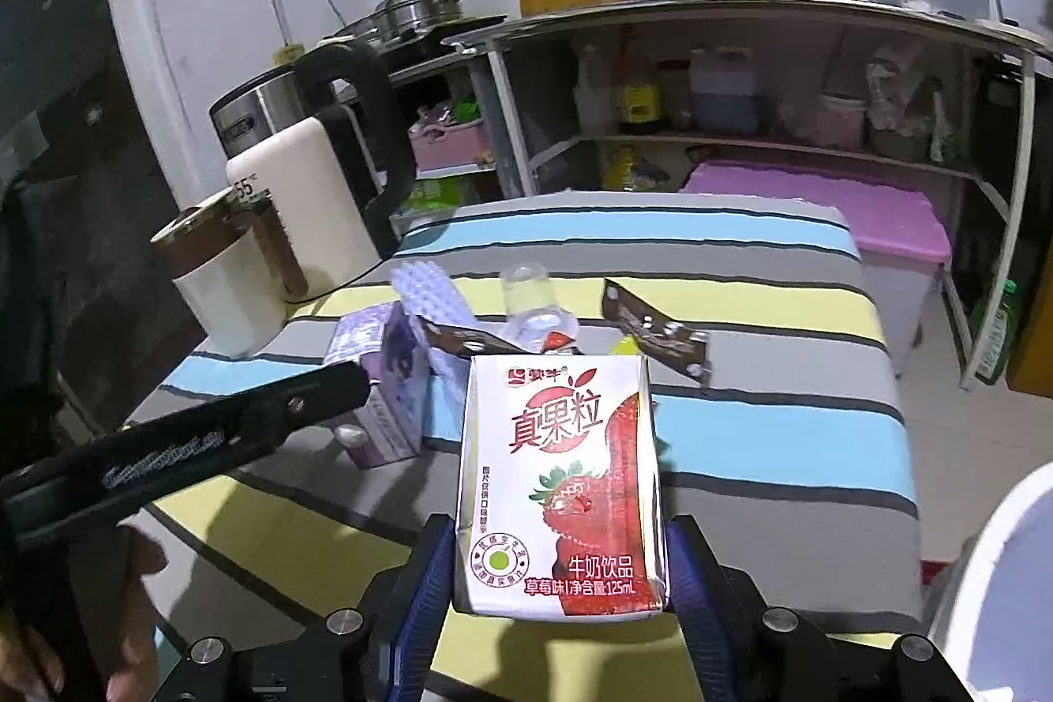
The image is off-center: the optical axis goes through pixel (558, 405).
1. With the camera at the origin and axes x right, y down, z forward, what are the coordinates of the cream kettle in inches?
[-8.8, -8.7, 12.9]
